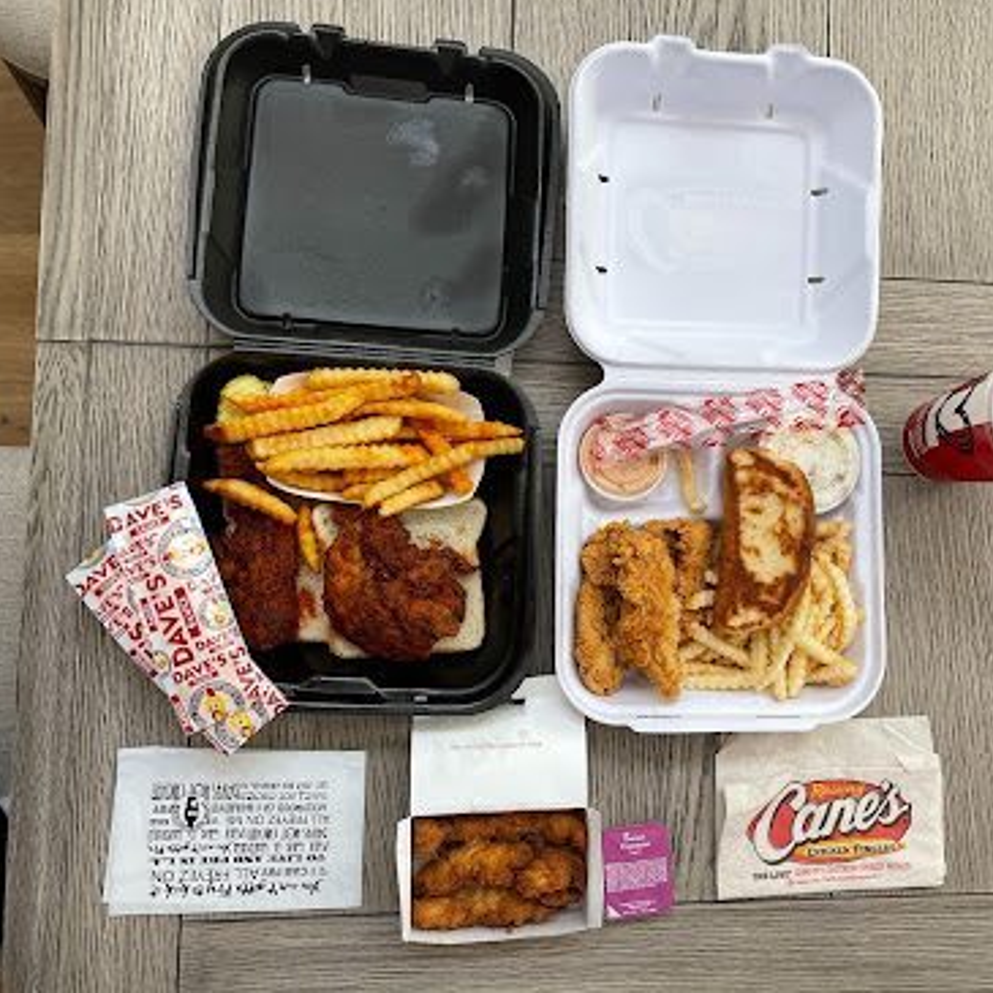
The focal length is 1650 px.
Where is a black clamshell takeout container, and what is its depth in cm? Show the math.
Position in the image: (379, 278)
Edges: (335, 28), (439, 708)
Size in pixels = √((439 - 335)² + (708 - 28)²) = 688 px
Physical size ≈ 43.0 cm
Depth = focal length × physical size / size in pixels = 1650 × 43.0 / 688 = 103.1 cm
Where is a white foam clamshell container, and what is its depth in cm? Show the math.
Position in the image: (719, 303)
Edges: (714, 727), (719, 53)
Size in pixels = √((719 - 714)² + (727 - 53)²) = 674 px
Physical size ≈ 43.6 cm
Depth = focal length × physical size / size in pixels = 1650 × 43.6 / 674 = 106.7 cm
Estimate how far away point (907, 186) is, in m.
1.116
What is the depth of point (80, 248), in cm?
101.3
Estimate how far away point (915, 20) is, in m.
1.124
